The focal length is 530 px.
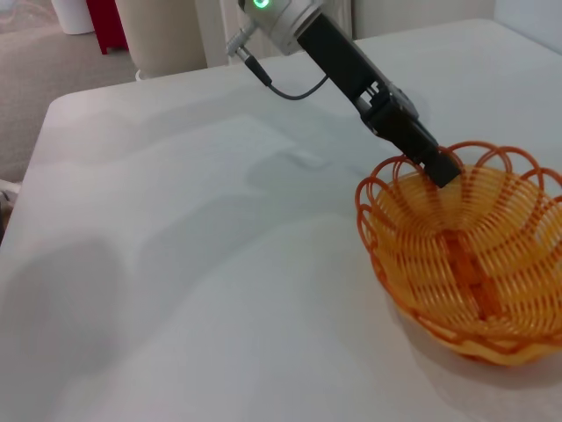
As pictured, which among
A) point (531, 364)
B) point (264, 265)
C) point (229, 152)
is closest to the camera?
point (531, 364)

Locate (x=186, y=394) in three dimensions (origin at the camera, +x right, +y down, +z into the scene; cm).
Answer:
(-5.4, 9.8, 28.8)

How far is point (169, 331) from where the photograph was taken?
326 mm

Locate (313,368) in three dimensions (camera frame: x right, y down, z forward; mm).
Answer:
(15, 85, 291)

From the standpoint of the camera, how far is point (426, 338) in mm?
299

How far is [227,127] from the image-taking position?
21.48 inches

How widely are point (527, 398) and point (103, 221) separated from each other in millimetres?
325

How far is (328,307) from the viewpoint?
0.326 metres

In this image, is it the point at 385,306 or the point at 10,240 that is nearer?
the point at 385,306

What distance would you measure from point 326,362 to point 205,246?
0.452 feet

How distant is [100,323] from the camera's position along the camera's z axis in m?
0.340

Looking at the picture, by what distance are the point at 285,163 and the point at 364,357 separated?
21.9 cm

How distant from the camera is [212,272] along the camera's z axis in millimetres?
364

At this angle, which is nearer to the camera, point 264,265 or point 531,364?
point 531,364

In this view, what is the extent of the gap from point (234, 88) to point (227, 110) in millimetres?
61

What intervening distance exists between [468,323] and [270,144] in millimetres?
269

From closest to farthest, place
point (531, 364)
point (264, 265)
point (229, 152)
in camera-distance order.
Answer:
point (531, 364)
point (264, 265)
point (229, 152)

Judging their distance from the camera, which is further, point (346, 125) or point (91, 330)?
point (346, 125)

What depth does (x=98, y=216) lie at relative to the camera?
438 mm

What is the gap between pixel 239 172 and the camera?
0.468 m

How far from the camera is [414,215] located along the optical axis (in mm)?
363

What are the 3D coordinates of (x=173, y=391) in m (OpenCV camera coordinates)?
(-0.062, 0.097, 0.291)

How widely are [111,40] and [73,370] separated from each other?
8.094 feet
